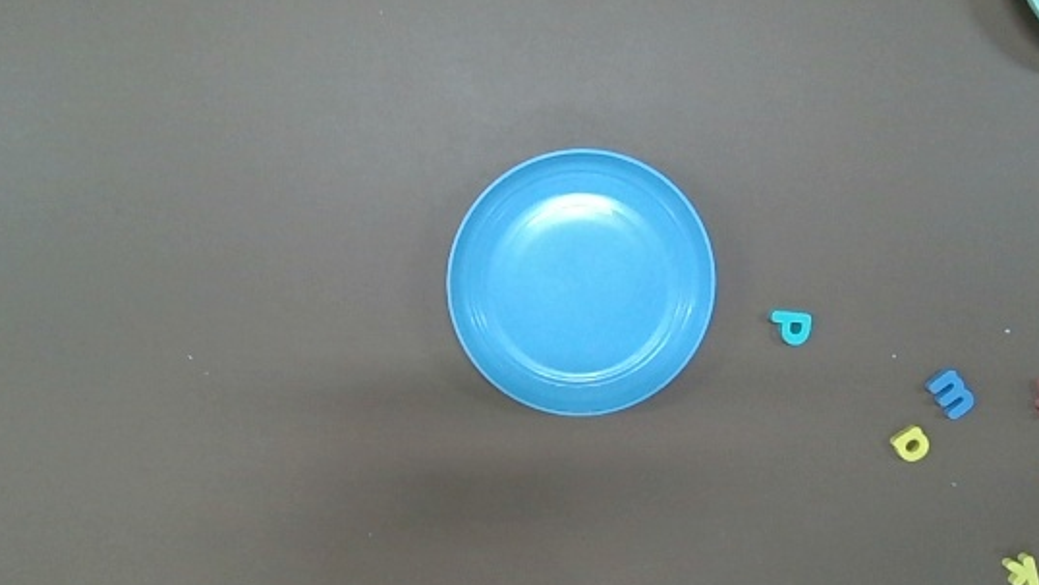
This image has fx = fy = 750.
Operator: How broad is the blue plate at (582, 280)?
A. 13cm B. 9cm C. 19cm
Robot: C
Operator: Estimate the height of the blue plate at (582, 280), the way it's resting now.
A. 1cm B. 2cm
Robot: B
